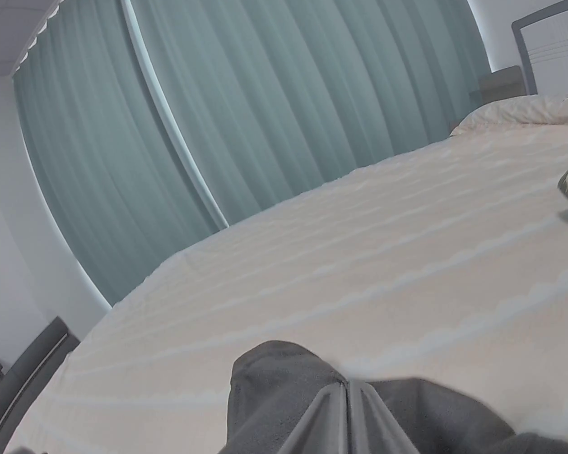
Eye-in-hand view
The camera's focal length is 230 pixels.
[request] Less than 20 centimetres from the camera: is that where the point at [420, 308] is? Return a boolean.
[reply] True
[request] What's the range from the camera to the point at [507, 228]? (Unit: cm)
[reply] Approx. 16.8 centimetres
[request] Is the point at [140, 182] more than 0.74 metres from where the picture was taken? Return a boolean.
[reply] True
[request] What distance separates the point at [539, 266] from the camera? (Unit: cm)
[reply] Approx. 10.8 centimetres
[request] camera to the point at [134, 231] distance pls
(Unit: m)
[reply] Approx. 1.646 metres
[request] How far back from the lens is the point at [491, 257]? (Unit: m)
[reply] Approx. 0.149 metres
